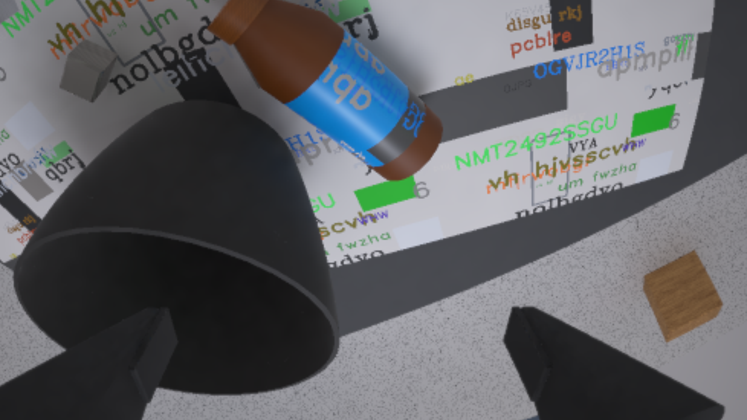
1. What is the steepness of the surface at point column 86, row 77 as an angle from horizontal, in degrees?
1 deg
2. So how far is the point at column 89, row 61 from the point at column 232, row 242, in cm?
13.3cm
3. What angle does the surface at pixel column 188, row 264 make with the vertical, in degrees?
14 deg
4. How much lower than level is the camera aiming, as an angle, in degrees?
44 deg
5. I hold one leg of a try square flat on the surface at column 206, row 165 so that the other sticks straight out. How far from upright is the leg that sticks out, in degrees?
81 deg
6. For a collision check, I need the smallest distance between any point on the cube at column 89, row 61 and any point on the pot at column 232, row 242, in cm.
2.4cm
